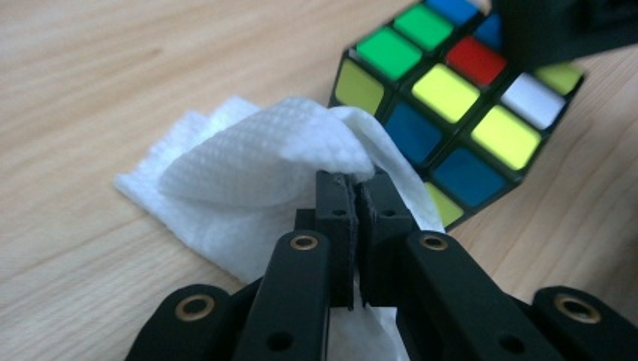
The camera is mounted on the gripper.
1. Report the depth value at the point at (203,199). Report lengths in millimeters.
103 mm
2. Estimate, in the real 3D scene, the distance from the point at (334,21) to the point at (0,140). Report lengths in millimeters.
158 mm
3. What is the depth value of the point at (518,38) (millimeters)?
88 mm
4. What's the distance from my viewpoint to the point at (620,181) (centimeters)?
15.8 cm
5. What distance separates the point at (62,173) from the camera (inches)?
4.6 in
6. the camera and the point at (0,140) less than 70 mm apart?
no
